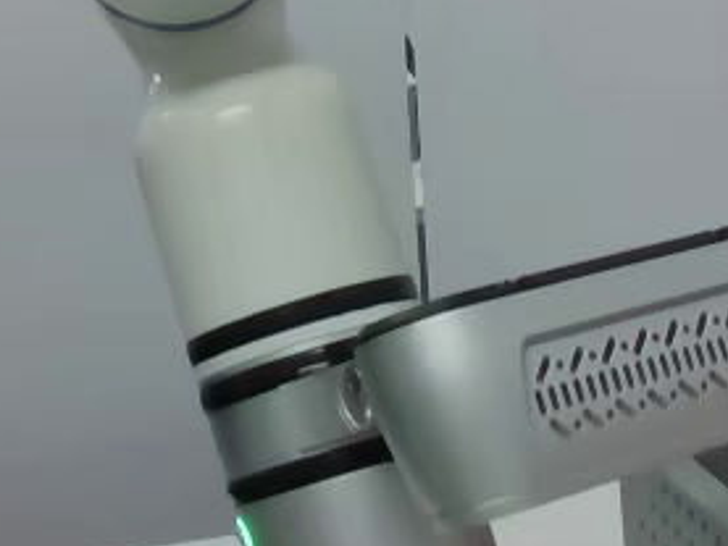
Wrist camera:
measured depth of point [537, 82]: 35.1 inches
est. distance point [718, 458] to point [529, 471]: 10.8 inches
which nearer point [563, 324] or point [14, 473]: point [563, 324]
